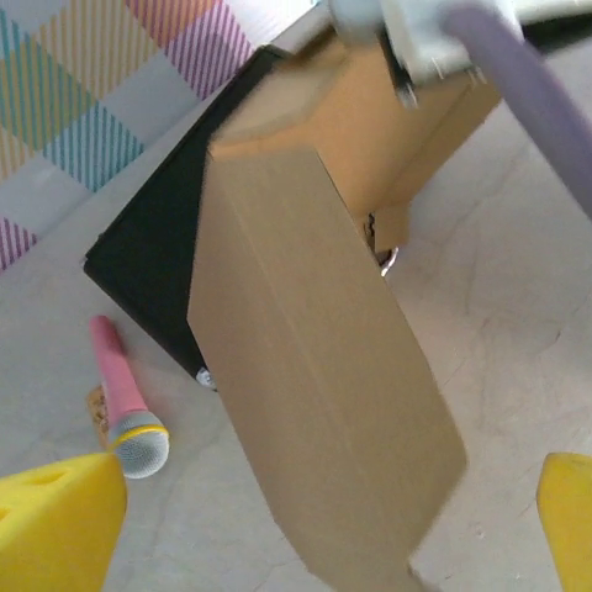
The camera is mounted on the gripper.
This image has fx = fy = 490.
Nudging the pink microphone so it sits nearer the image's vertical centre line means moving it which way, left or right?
right

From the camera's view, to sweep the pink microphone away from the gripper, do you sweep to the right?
no

